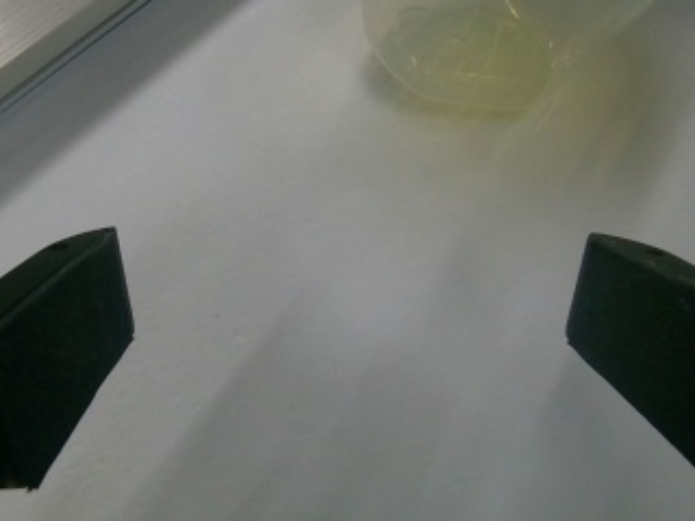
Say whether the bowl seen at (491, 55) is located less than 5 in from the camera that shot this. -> no
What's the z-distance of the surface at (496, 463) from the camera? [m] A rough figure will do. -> It's roughly 0.12 m from the lens.
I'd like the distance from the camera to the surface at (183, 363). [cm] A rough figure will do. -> I'd say 13 cm.
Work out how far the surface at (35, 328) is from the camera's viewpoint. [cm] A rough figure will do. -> About 7 cm.
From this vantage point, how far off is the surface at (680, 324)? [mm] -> The surface at (680, 324) sits about 69 mm away.
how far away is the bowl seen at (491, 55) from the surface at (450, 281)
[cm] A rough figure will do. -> My estimate is 10 cm.
